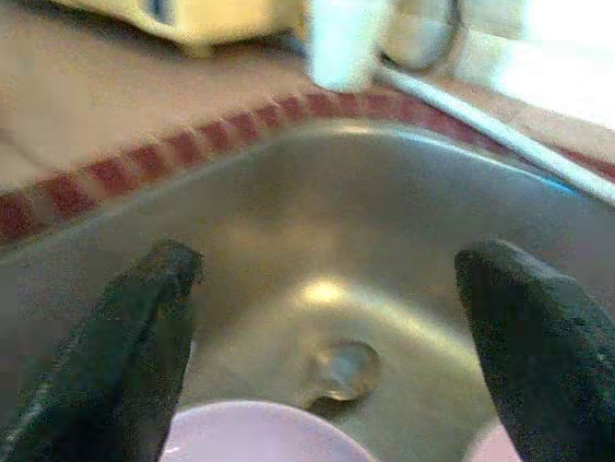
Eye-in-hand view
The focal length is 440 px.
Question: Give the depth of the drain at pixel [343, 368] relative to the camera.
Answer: 28.2 cm

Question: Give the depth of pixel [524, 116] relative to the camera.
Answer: 25.5 cm

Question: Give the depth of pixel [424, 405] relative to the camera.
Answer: 26.8 cm

